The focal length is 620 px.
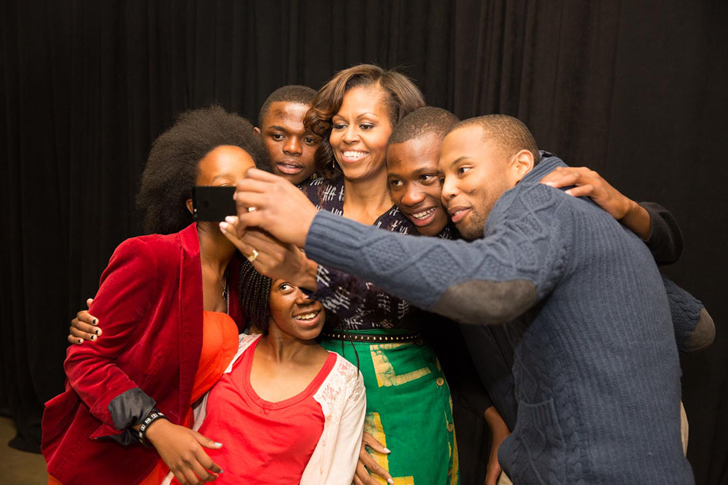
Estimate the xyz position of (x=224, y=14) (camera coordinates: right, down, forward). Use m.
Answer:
(-0.80, -1.30, 3.54)

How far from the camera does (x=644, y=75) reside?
2.35 m

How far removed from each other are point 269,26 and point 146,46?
3.16ft

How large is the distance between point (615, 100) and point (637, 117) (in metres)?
0.10

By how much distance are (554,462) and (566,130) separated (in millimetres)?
1609

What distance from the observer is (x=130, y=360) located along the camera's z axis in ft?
5.50

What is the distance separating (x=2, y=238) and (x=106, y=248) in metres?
1.10

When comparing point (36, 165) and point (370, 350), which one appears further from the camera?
point (36, 165)

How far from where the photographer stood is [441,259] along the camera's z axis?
96 cm

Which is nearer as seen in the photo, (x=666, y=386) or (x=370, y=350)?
(x=666, y=386)

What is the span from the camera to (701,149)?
234 cm

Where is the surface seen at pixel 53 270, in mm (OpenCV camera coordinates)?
(-2175, 195, 4340)

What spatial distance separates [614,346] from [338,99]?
1.21 m

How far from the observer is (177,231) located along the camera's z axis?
2.11 meters

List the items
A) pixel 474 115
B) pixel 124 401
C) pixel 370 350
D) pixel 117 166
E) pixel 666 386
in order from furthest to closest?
pixel 117 166
pixel 474 115
pixel 370 350
pixel 124 401
pixel 666 386

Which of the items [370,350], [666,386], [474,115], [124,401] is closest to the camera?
[666,386]

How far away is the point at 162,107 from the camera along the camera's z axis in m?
3.82

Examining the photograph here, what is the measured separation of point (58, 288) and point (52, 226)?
433 millimetres

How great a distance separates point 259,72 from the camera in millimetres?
3375

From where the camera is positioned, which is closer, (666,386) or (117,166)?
(666,386)

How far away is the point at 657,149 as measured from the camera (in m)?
2.36

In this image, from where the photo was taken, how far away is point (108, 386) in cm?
160

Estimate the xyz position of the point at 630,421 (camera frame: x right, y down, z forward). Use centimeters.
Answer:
(48, 32, 111)
